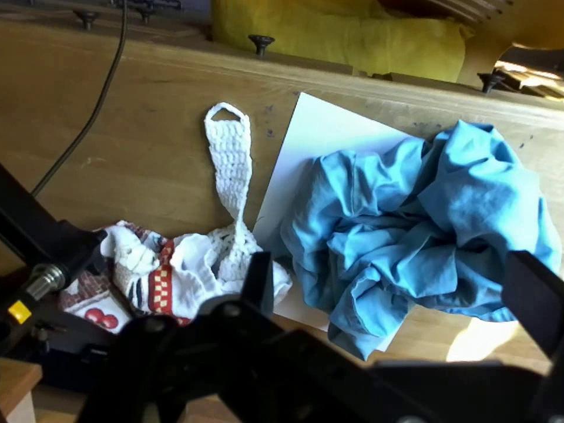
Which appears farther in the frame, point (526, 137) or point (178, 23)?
point (178, 23)

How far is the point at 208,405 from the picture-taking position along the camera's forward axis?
63.4cm

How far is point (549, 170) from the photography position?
0.42 m

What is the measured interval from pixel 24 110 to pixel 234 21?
1.020 feet

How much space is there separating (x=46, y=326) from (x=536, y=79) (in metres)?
0.87

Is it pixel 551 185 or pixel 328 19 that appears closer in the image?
pixel 551 185

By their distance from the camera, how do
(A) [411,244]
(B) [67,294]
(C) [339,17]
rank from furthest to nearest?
(C) [339,17] > (B) [67,294] > (A) [411,244]

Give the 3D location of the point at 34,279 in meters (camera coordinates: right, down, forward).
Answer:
(-0.143, 0.040, 0.261)

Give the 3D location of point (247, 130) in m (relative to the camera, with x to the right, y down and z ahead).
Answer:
(-0.036, -0.084, 0.453)

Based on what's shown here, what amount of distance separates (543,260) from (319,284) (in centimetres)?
21.2

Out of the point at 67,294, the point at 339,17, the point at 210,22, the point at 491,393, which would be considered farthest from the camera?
the point at 210,22

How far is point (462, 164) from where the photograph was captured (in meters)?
0.36

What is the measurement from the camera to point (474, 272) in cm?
36.3

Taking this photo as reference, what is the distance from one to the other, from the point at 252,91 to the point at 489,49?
427 mm

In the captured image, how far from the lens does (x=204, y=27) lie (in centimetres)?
74.0

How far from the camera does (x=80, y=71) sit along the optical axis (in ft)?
1.52

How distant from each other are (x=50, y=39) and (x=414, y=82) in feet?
1.23

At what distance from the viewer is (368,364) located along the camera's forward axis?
1.895 feet

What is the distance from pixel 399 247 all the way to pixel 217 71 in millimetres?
251

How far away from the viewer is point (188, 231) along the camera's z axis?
1.738 ft

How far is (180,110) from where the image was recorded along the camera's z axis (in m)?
0.46

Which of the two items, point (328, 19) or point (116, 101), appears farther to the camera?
point (328, 19)

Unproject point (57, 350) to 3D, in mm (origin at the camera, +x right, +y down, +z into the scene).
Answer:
(-328, 204, 655)
